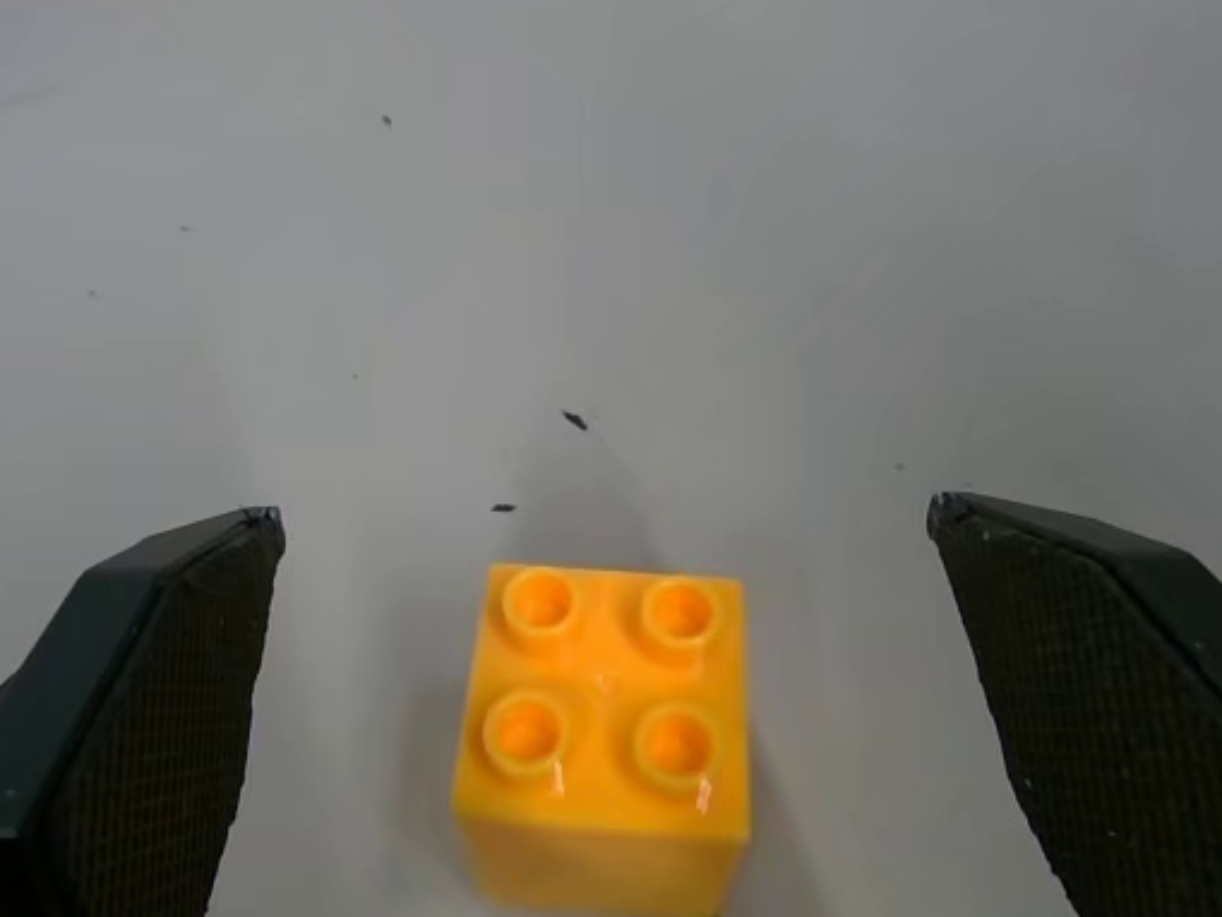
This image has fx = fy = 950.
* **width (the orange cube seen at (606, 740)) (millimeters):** 34
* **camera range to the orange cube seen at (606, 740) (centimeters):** 11.2
